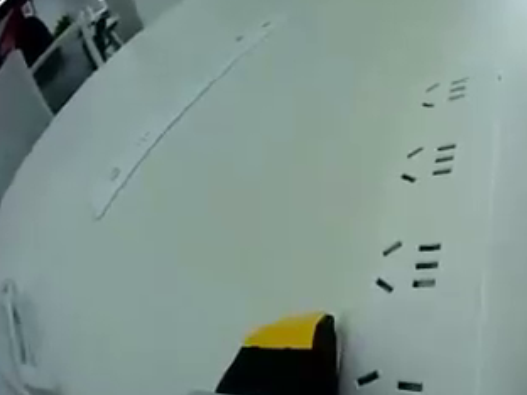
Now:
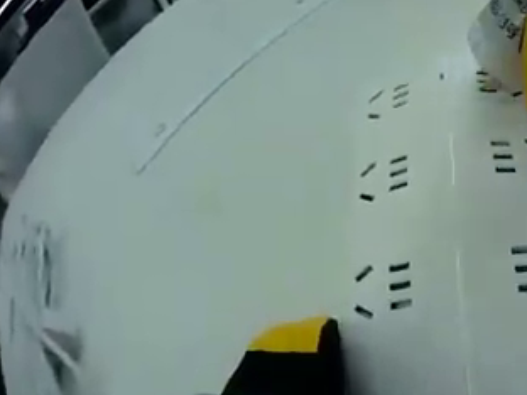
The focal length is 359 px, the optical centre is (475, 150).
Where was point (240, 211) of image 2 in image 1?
[210, 234]
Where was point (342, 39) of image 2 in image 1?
[286, 67]
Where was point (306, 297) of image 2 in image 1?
[290, 302]
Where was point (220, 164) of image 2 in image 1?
[183, 195]
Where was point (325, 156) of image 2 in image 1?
[287, 170]
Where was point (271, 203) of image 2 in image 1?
[240, 221]
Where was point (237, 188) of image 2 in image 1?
[203, 213]
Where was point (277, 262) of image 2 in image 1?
[255, 275]
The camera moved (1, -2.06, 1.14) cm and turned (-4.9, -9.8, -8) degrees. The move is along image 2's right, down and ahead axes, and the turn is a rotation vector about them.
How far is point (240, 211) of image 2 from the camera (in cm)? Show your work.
In image 1: (210, 234)
Lens distortion: too large to triangulate
Depth by eye ≈ 16.5 cm
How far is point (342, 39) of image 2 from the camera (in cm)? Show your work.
In image 1: (286, 67)
Lens distortion: too large to triangulate
Depth by eye ≈ 26.6 cm
